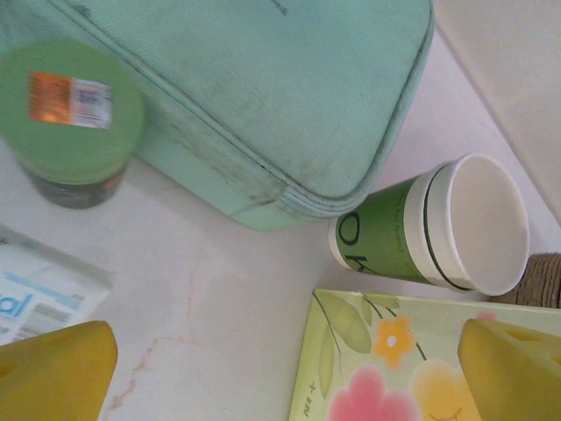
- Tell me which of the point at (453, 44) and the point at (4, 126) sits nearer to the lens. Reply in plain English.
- The point at (4, 126).
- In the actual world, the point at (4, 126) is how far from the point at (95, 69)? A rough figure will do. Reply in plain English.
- It comes to 4 cm.
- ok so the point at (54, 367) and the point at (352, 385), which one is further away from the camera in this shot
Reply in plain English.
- The point at (352, 385) is the farther one.
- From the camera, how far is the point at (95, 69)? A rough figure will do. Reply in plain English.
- The camera is 13 cm from the point at (95, 69).
